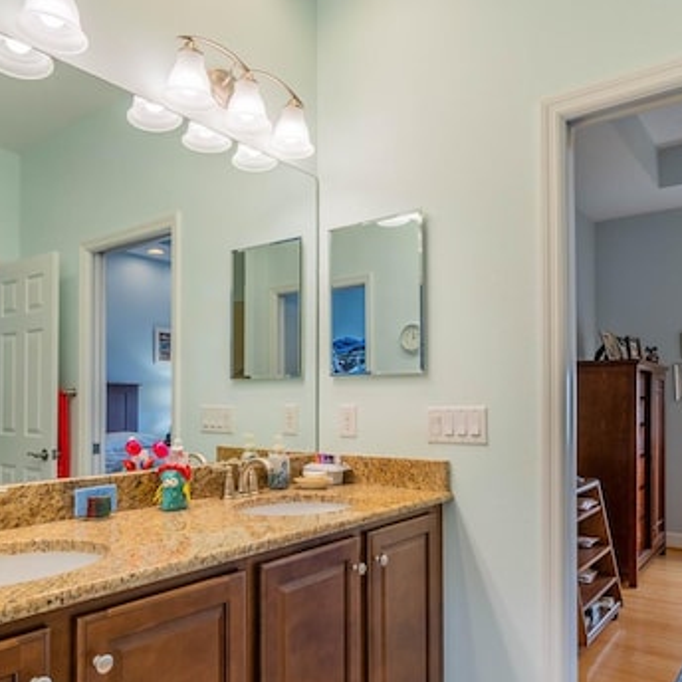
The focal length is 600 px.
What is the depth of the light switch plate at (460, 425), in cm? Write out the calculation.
Opposite edges: (426, 425), (487, 425)
Real span ≈ 20.2 cm
Span in the image = 487 - 426 = 61 px
Distance from the camera = focal length * real span / span in the image = 600 * 20.2 / 61 = 198.7 cm
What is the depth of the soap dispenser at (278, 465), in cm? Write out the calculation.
Opposite edges: (279, 434), (279, 489)
Real span ≈ 19.9 cm
Span in the image = 489 - 434 = 55 px
Distance from the camera = focal length * real span / span in the image = 600 * 19.9 / 55 = 217.1 cm
